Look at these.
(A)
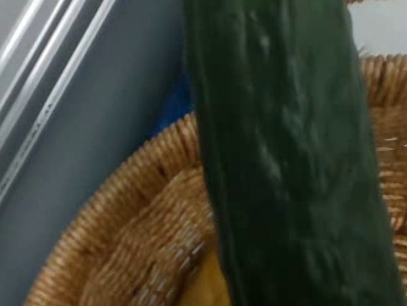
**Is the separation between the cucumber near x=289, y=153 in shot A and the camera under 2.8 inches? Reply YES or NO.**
NO

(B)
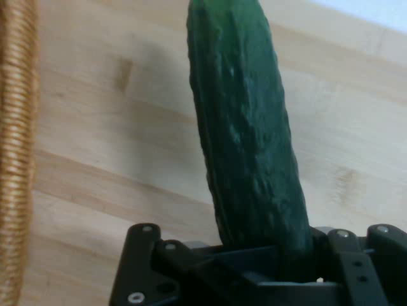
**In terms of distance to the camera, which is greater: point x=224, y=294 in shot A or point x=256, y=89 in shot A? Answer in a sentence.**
Point x=224, y=294 in shot A is the more distant one.

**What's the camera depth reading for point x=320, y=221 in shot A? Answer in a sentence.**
I'd say 5 inches.

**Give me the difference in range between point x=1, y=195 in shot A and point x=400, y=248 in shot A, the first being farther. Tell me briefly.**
6 inches, approximately.

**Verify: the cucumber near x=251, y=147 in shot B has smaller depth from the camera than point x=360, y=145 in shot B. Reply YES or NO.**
YES

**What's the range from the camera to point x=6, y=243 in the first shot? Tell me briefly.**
Depth: 20 inches.

